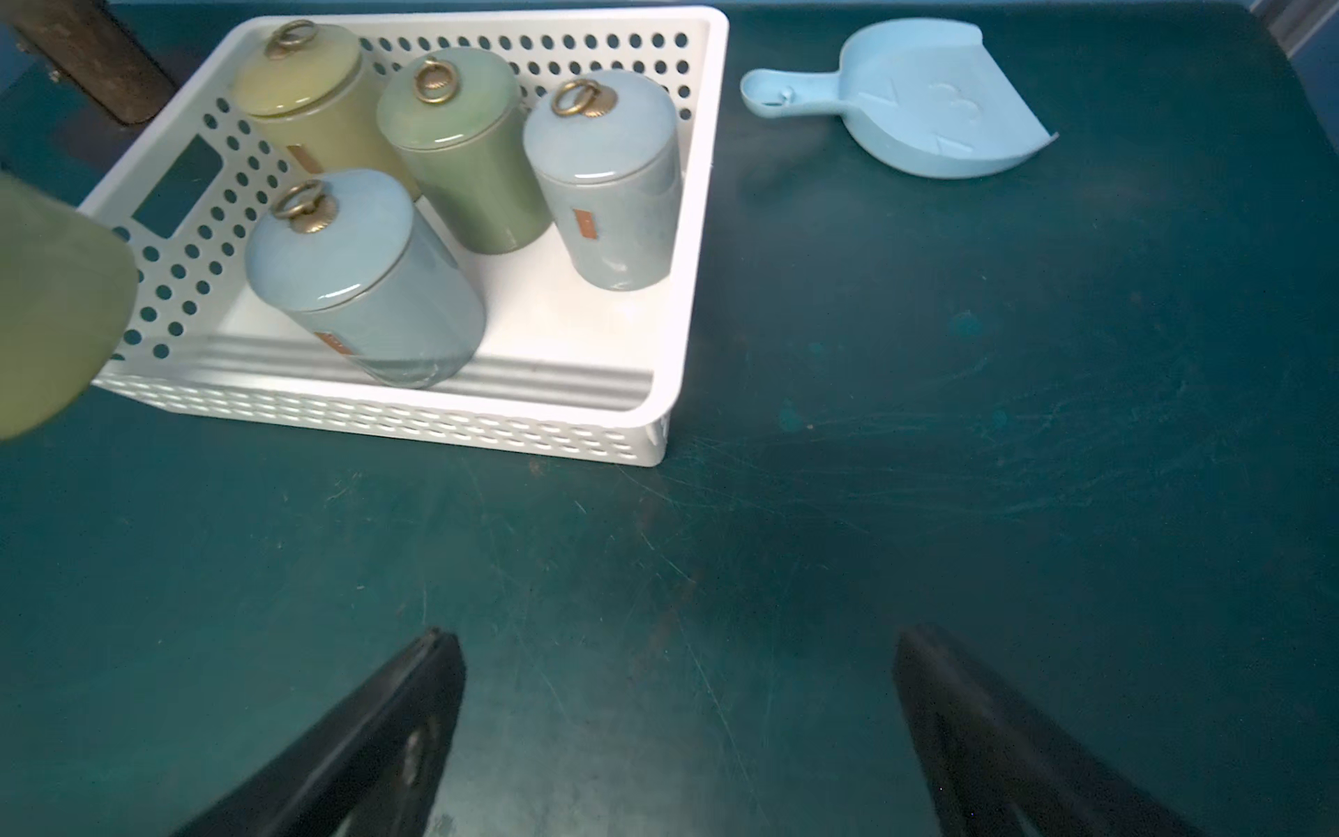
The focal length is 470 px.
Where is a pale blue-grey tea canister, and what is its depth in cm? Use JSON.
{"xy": [351, 263], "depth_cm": 21.6}
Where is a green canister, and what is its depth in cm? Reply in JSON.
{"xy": [448, 111], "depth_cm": 25.5}
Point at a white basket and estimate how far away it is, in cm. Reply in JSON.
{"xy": [569, 381], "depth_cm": 28.3}
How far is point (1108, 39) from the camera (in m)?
0.381
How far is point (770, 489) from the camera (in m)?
0.248
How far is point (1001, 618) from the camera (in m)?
0.216
